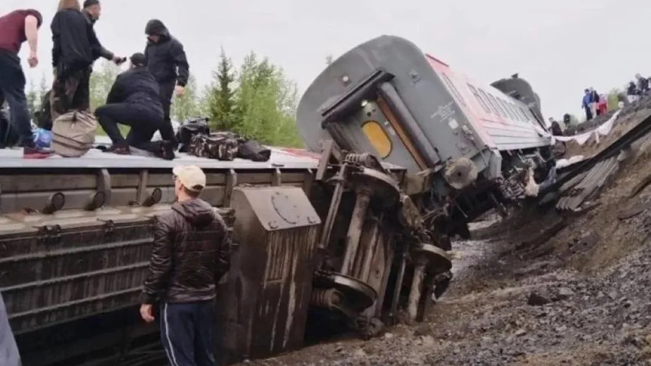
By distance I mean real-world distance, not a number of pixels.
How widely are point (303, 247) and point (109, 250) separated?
1.75 m

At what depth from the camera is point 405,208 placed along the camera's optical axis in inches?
268

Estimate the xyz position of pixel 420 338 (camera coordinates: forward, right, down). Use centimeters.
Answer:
(609, 85, 139)

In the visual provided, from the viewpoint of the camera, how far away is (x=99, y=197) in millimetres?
3957

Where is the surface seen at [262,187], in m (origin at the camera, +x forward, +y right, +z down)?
(5.23, -0.48, 0.03)

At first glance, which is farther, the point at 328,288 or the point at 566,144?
the point at 566,144

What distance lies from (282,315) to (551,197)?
34.1 feet

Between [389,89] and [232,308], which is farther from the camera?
[389,89]

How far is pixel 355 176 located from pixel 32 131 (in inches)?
110

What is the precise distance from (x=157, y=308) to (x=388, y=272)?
3.25 m

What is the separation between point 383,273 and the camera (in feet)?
22.9

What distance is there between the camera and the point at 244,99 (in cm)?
2808

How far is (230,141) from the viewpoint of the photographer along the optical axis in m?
5.74

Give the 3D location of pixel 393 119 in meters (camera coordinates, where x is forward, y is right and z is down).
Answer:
(8.78, 0.88, -0.82)

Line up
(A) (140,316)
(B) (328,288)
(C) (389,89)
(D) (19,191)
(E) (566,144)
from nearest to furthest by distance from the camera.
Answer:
(D) (19,191) < (A) (140,316) < (B) (328,288) < (C) (389,89) < (E) (566,144)

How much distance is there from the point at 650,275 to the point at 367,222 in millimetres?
2553

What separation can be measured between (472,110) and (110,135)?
18.1ft

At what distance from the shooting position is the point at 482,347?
192 inches

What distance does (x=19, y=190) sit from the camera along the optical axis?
3.54m

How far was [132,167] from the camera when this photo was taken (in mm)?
4270

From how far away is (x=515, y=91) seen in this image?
22.3 m

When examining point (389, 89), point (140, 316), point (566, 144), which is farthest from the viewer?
point (566, 144)

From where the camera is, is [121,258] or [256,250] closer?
[121,258]
